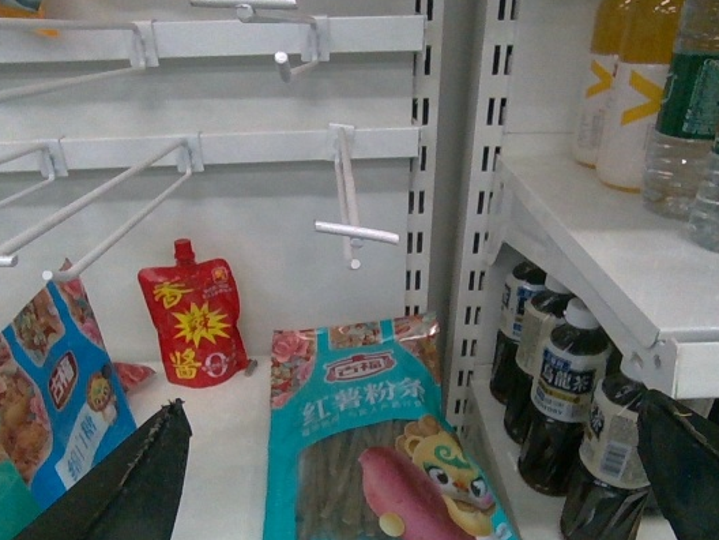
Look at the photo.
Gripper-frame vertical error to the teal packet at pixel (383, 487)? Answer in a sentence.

Shift 28.0 centimetres down.

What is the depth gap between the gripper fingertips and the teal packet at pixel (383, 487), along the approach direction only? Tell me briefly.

Still 22.7 centimetres.

